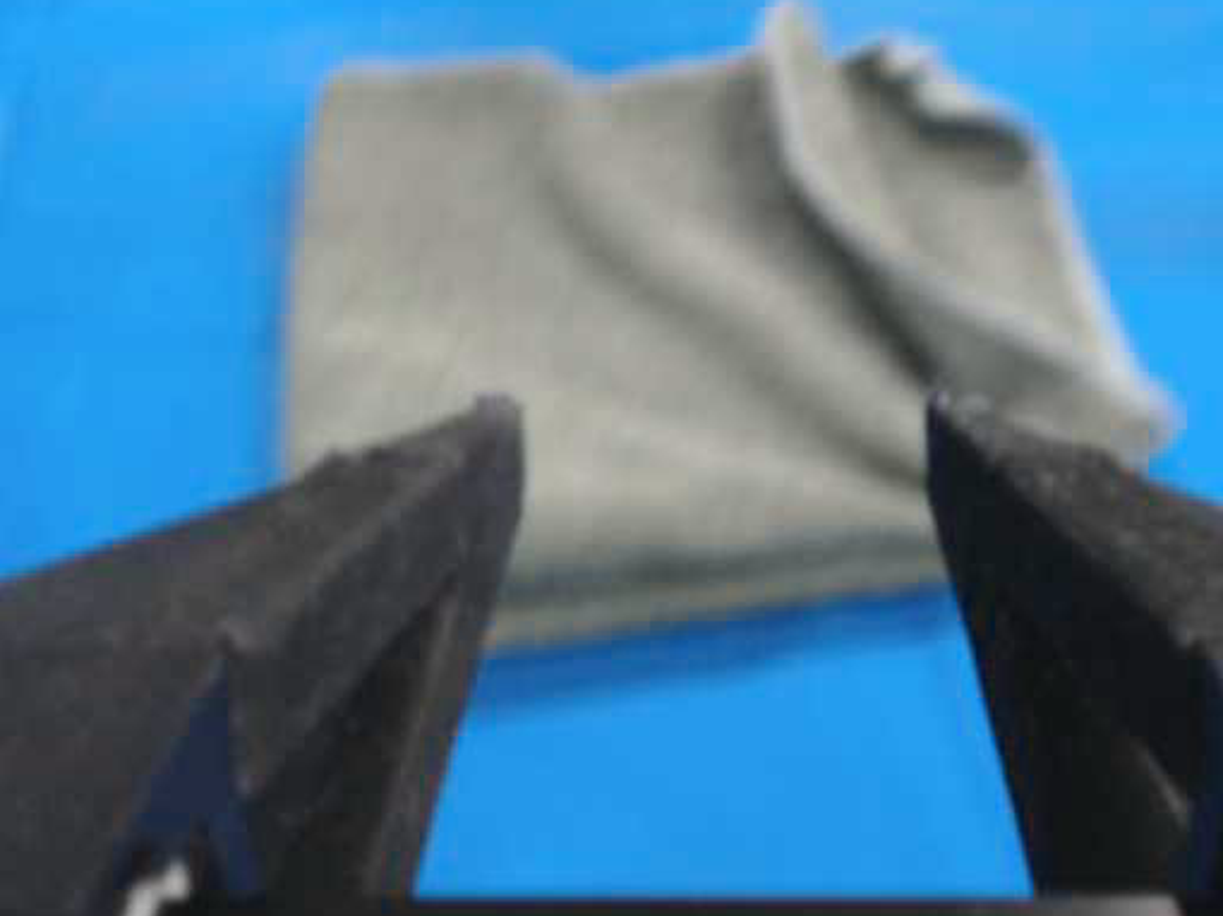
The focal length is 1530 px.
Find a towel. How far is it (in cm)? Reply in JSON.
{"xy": [679, 296], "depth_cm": 46.3}
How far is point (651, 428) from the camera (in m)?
0.42
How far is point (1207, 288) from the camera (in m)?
0.46
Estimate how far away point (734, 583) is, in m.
0.39
